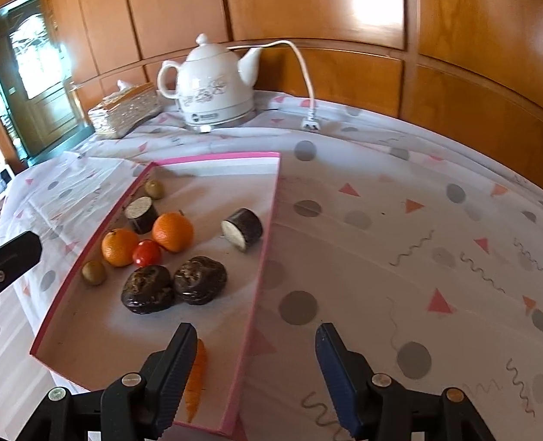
- What is the depth value of the spot at <436, 282>? [cm] Just the number.
= 21.3
- What is the depth value of the spot at <235, 393>? [cm] Just the number.
= 13.1
- What is the depth value of the spot at <200, 118>? [cm] Just the number.
= 47.9
- What is the depth value of the spot at <424, 143>? [cm] Just the number.
= 38.4
- What is the depth value of the spot at <398, 369>? [cm] Just the number.
= 15.6
